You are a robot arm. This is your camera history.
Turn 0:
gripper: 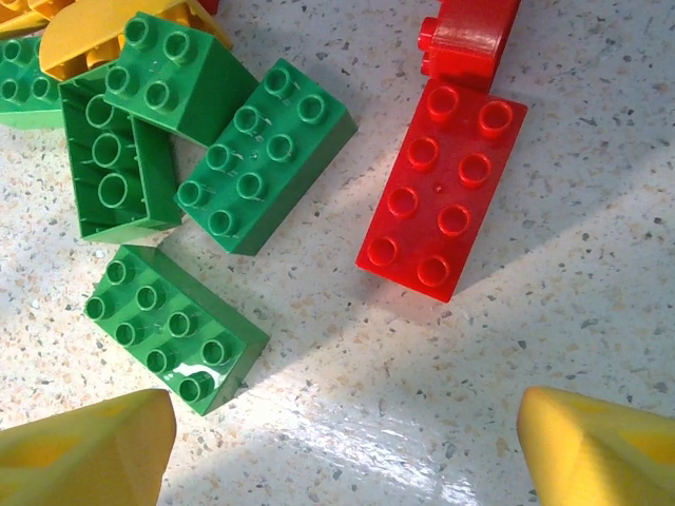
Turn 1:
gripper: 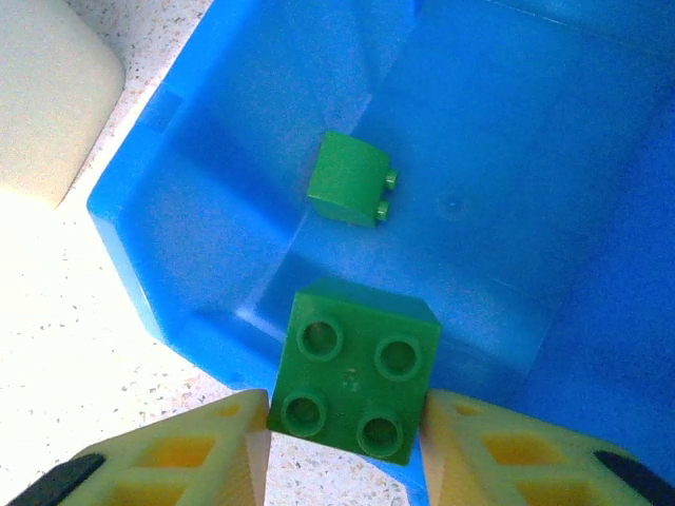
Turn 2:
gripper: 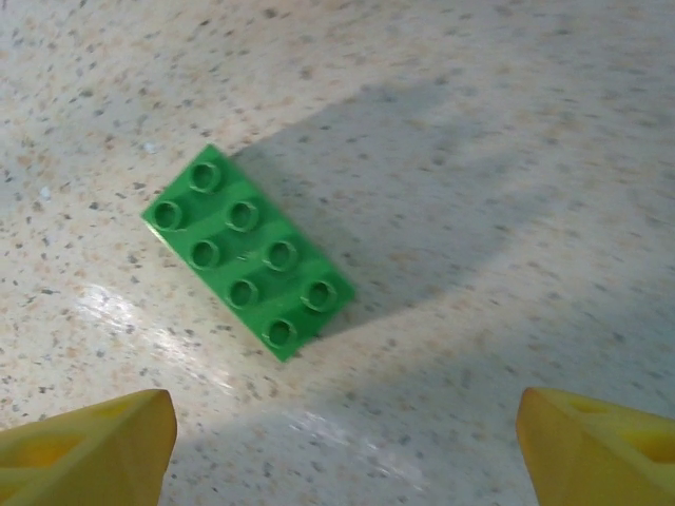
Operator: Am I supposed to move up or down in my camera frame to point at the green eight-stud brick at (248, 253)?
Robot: up
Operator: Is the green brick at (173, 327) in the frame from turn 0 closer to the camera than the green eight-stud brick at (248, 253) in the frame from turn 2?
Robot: no
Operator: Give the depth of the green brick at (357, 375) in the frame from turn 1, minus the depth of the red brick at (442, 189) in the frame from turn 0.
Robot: -0.038 meters
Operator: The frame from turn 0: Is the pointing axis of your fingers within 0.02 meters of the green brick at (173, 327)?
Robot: no
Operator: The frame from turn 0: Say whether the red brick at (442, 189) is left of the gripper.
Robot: no
